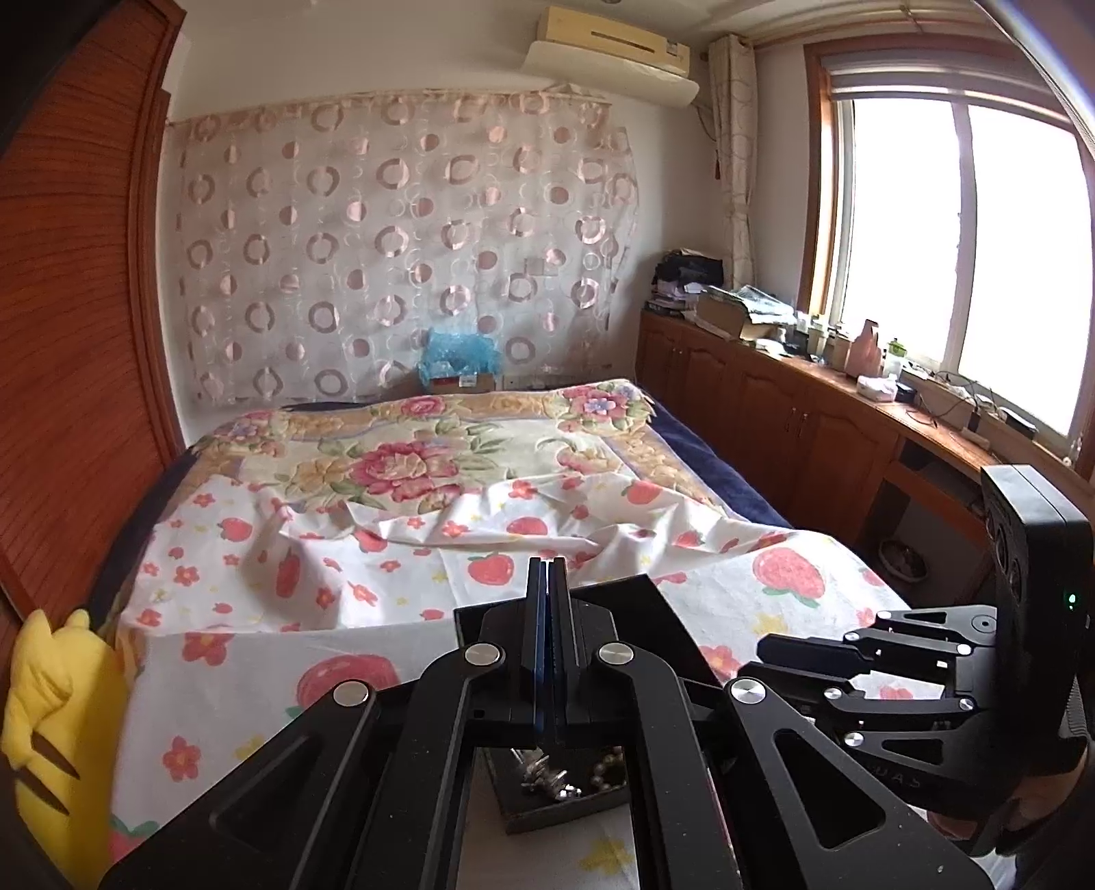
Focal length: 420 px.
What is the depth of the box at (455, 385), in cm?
193.1
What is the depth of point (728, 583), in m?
0.34
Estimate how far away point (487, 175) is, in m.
1.58
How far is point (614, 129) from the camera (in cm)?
158.7
